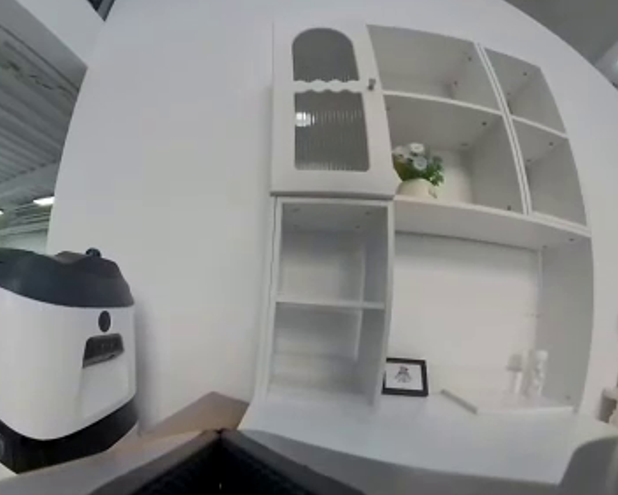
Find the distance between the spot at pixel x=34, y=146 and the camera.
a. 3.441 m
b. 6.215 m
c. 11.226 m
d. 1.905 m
d
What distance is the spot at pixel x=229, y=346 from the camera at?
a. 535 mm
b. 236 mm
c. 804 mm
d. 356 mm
c
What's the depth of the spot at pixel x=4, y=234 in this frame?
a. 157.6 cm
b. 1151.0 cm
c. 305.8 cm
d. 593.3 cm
c
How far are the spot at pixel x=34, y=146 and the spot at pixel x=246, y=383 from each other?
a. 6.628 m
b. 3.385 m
b
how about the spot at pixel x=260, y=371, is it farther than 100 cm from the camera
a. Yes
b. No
b
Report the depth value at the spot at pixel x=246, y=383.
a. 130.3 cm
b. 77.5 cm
b
